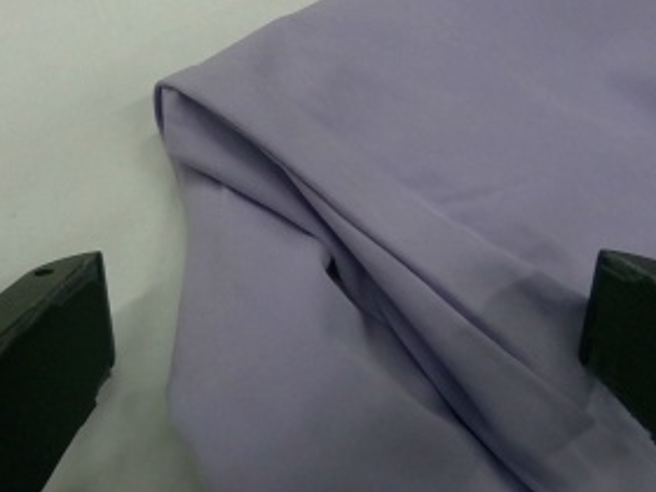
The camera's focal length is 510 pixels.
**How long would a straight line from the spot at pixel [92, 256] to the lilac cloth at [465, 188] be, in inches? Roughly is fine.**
3 in.

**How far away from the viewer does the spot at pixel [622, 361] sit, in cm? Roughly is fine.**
8 cm.

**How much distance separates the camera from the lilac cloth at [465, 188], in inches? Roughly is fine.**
4 in.

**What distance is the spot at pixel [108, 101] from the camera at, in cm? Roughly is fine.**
12 cm.

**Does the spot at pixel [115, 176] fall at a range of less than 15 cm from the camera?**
Yes.

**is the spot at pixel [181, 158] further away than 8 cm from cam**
Yes.

